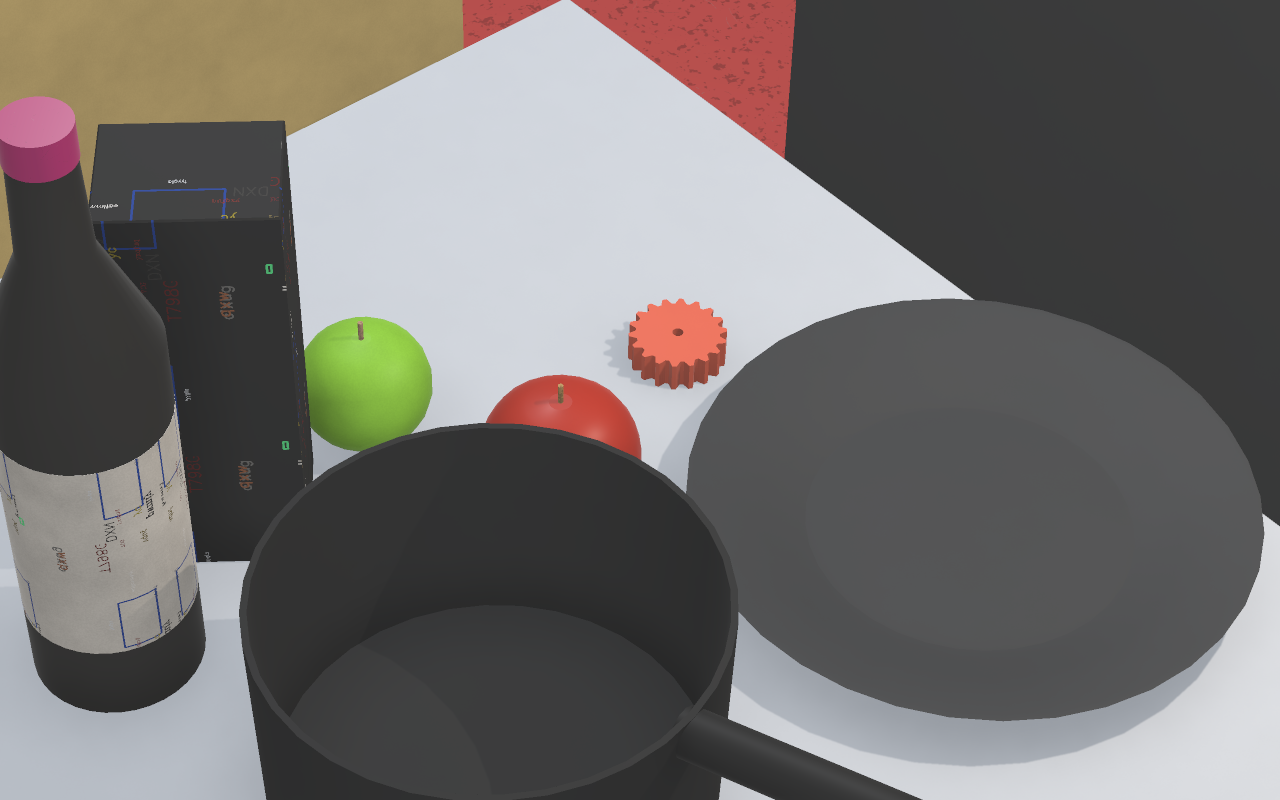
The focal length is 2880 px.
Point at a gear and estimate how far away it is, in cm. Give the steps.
Location: (677, 343)
Opposite edges: (628, 344), (725, 344)
Apparent span = 725 - 628 = 97 px
Physical span: about 4.7 cm
Distance from the camera = focal length * physical span / apparent span = 2880 * 4.7 / 97 = 139.5 cm
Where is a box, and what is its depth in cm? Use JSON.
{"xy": [217, 308], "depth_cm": 120.6}
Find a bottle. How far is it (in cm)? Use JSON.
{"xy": [88, 442], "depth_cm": 113.8}
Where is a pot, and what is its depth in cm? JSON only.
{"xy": [504, 632], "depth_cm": 128.7}
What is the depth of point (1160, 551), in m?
1.326
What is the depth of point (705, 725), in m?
1.110
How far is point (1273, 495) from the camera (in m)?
1.656
